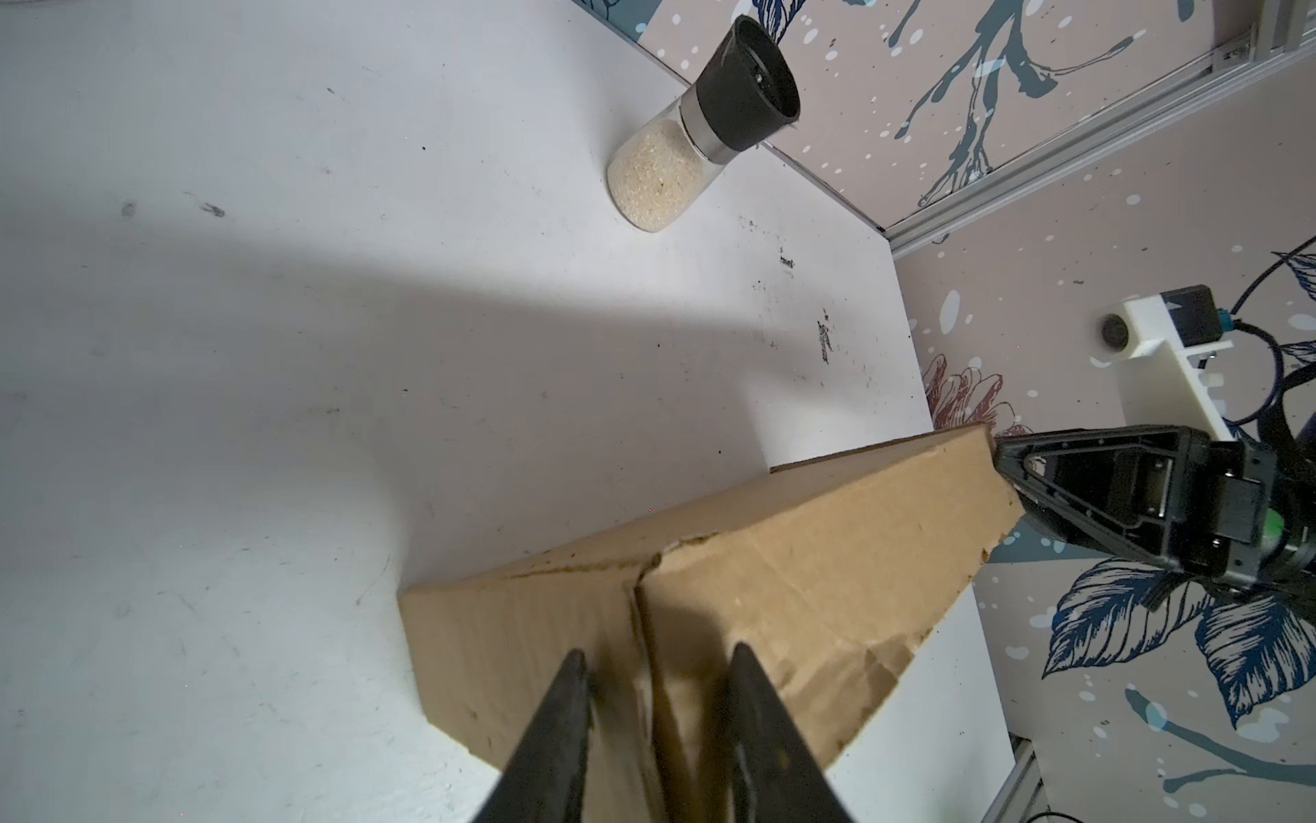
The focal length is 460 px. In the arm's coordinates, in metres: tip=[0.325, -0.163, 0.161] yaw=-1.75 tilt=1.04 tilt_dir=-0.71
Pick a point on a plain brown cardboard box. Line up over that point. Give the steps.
Plain brown cardboard box: pixel (820, 564)
Spot straight below the gripper: (651, 669)
Offset right in the picture ≈ 0.048 m
Offset up in the picture ≈ 0.020 m
Picture right, in the arm's axes = (cos(yaw), sin(yaw)) = (cos(-1.75), sin(-1.75)) = (-0.178, -0.984)
Picture up, in the arm's axes = (-sin(yaw), cos(yaw)) = (0.984, -0.178)
Move = offset right · picture right + offset up · picture up = 0.048 · (-0.178, -0.984) + 0.020 · (0.984, -0.178) = (0.011, -0.051) m
New position = tip + move = (0.325, -0.163) + (0.011, -0.051) = (0.336, -0.214) m
Distance to move = √(0.011² + (-0.051)²) = 0.052 m
Lined up already (within 0.02 m)? 0.052 ≥ 0.02, so no
